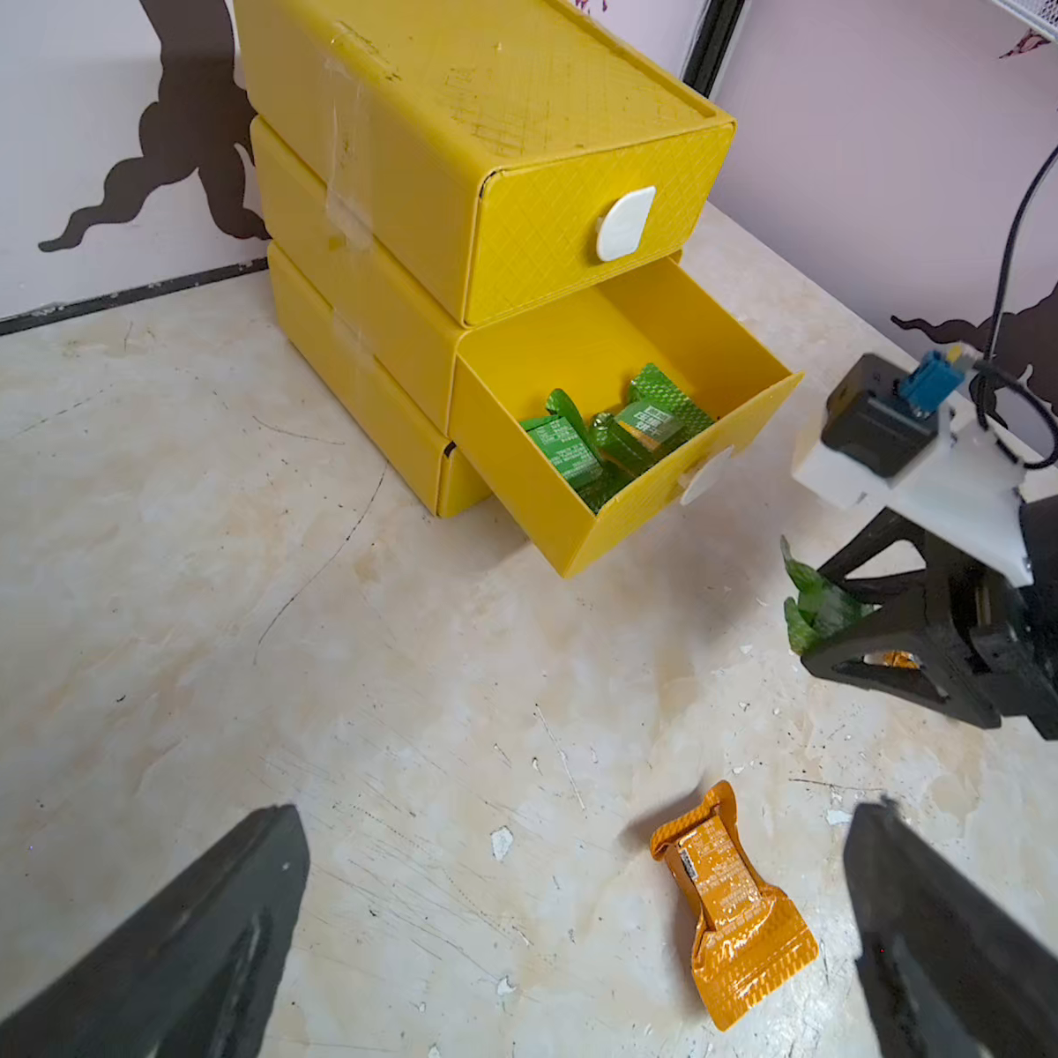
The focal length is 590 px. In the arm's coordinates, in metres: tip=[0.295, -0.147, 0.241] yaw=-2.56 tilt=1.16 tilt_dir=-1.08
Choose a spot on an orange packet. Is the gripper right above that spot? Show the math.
Orange packet: at (757, 942)
Spot straight below the gripper: (451, 956)
Offset right in the picture ≈ 0.148 m
Offset up in the picture ≈ 0.007 m
Picture right, in the arm's axes = (cos(yaw), sin(yaw)) = (cos(-2.56), sin(-2.56)) = (-0.836, -0.549)
Picture up, in the arm's axes = (-sin(yaw), cos(yaw)) = (0.549, -0.836)
Move = offset right · picture right + offset up · picture up = 0.148 · (-0.836, -0.549) + 0.007 · (0.549, -0.836) = (-0.120, -0.087) m
Target = tip + move = (0.295, -0.147) + (-0.120, -0.087) = (0.175, -0.234) m
Distance to move = √((-0.120)² + (-0.087)²) = 0.148 m
Lined up (within 0.02 m)? 0.148 ≥ 0.02, so no
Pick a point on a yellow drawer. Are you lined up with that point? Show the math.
Yellow drawer: at (475, 122)
Spot straight below the gripper: (451, 956)
Offset right in the picture ≈ -0.038 m (measured in the arm's xy plane; from this camera angle, the point appears right of the landing spot)
Offset up in the picture ≈ 0.257 m
Picture right, in the arm's axes = (cos(yaw), sin(yaw)) = (cos(-2.56), sin(-2.56)) = (-0.836, -0.549)
Picture up, in the arm's axes = (-sin(yaw), cos(yaw)) = (0.549, -0.836)
Move = offset right · picture right + offset up · picture up = -0.038 · (-0.836, -0.549) + 0.257 · (0.549, -0.836) = (0.173, -0.194) m
Target = tip + move = (0.295, -0.147) + (0.173, -0.194) = (0.468, -0.341) m
Distance to move = √(0.173² + (-0.194)²) = 0.260 m
Lined up (within 0.02 m)? 0.260 ≥ 0.02, so no
